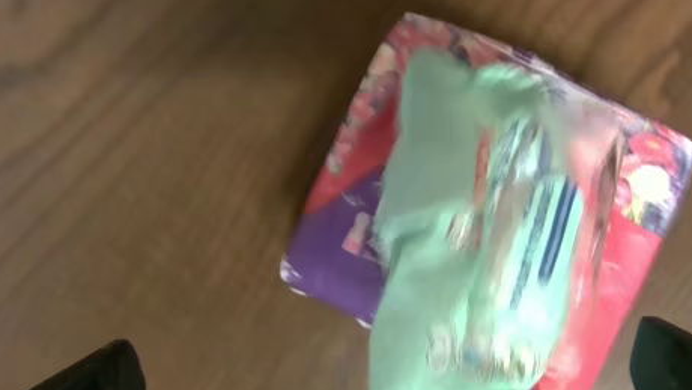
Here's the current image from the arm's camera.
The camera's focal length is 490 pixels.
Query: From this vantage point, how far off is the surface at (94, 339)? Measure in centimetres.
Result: 26.2 cm
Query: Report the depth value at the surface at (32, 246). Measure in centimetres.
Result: 26.6 cm
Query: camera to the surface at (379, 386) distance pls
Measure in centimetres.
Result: 15.6 cm
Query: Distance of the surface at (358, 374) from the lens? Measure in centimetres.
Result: 24.4 cm
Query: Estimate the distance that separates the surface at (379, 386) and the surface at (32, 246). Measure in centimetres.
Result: 21.1 cm
